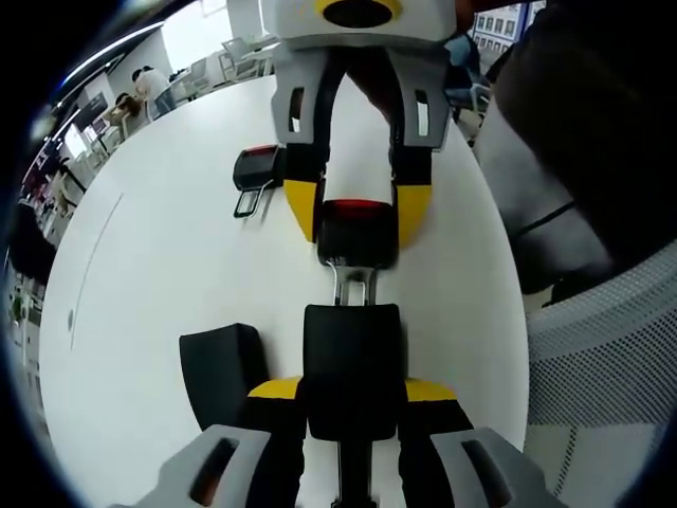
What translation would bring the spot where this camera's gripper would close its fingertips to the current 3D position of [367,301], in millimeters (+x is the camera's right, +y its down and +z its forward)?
(9, -39, 27)

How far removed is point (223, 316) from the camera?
139mm

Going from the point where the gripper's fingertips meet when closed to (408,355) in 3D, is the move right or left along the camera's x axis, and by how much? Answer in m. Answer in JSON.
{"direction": "right", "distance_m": 0.034}

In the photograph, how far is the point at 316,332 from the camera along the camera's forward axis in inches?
4.27

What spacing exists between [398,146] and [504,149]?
15.1 cm

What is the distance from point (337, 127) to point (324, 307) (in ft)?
0.736

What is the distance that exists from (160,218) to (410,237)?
26.3 cm

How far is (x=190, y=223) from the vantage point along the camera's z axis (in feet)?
0.575

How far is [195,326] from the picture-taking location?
0.136 metres

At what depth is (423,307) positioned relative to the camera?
0.141m

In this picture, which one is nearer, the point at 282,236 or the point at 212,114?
the point at 282,236

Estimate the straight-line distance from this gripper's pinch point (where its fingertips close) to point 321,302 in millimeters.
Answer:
52

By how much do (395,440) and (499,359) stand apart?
0.090m

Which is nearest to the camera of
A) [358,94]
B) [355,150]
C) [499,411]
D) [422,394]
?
[422,394]

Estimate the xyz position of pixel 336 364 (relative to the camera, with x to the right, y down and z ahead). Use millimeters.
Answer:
(-6, 45, 100)

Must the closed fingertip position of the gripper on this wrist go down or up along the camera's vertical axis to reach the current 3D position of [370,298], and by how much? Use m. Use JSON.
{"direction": "up", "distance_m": 0.040}

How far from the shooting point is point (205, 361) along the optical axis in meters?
0.099

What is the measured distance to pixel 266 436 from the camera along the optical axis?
0.177ft

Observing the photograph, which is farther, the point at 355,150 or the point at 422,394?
the point at 355,150

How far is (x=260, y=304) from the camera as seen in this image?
14.4 centimetres

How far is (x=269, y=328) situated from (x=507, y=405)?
177 millimetres

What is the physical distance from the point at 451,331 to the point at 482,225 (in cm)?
10.0

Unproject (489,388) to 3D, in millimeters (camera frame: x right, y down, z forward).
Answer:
(96, 81, 115)

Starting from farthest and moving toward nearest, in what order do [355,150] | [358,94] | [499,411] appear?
[358,94] → [355,150] → [499,411]

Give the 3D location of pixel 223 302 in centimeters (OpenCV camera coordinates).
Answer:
(-9.1, 2.3, 14.4)

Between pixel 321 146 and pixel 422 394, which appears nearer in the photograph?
pixel 422 394

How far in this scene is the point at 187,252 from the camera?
0.162m
